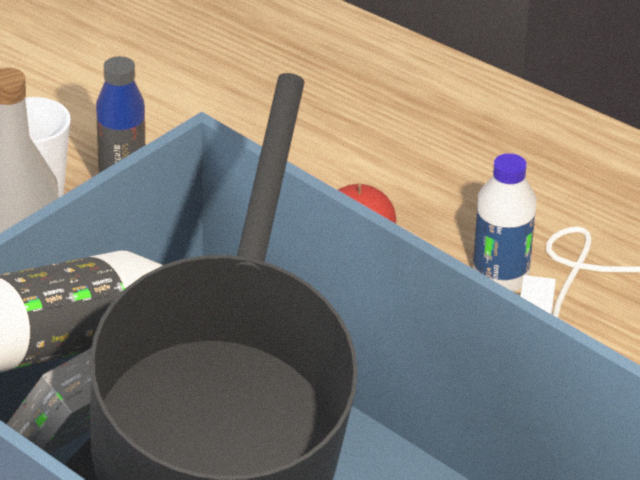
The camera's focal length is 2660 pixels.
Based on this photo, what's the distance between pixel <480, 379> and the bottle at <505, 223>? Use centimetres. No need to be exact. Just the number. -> 26
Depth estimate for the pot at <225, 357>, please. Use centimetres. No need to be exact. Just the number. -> 212
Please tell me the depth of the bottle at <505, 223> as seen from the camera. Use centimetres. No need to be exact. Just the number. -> 244
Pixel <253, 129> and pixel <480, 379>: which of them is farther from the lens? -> pixel <253, 129>
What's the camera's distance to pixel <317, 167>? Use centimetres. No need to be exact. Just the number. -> 263
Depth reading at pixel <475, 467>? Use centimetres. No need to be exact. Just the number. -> 227
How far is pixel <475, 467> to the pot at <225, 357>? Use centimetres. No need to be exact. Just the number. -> 28
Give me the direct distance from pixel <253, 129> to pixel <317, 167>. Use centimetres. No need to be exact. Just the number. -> 9
